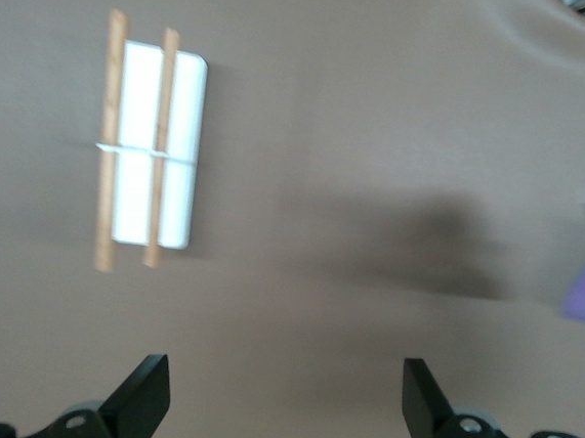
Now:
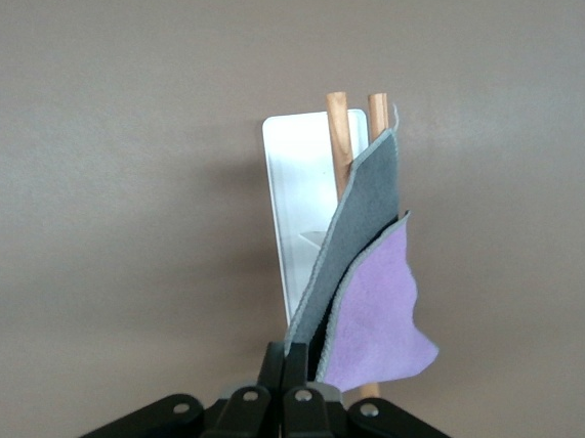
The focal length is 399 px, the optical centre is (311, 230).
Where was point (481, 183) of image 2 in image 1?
[303, 154]
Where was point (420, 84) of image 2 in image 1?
[265, 54]
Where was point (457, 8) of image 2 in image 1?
[313, 2]
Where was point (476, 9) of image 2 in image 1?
[331, 8]
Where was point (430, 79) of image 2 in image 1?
[275, 53]
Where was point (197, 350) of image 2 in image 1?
[15, 213]
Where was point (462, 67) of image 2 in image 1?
[307, 51]
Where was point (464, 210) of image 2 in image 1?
[283, 172]
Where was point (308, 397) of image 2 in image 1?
on the gripper
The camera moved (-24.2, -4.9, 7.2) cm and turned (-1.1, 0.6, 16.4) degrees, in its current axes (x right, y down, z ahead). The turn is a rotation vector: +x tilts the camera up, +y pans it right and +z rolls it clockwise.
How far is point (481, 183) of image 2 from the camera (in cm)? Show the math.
Same point in image 1: (303, 154)
Lens distortion: small
With the camera's turn undone = (303, 154) rotated by (1.1, -0.6, -16.4) degrees = (277, 152)
Shift in x = 277 - 481 = -204 px
Pixels from centre = 277 - 311 = -34 px
Depth = (focal length * move right - pixels from centre * move ahead) / shift = (399 * (-24.2) - (-34) * 7.2) / (-204) = (-9655.8 - (-244.8)) / (-204) = -9411 / (-204) = 46.1 cm
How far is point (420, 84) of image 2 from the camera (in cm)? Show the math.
Same point in image 1: (265, 54)
Lens distortion: small
With the camera's turn undone = (265, 54) rotated by (1.1, -0.6, -16.4) degrees = (211, 66)
Shift in x = 211 - 420 = -209 px
Pixels from centre = 211 - 311 = -100 px
Depth = (focal length * move right - pixels from centre * move ahead) / shift = (399 * (-24.2) - (-100) * 7.2) / (-209) = (-9655.8 - (-720)) / (-209) = -8935.8 / (-209) = 42.8 cm
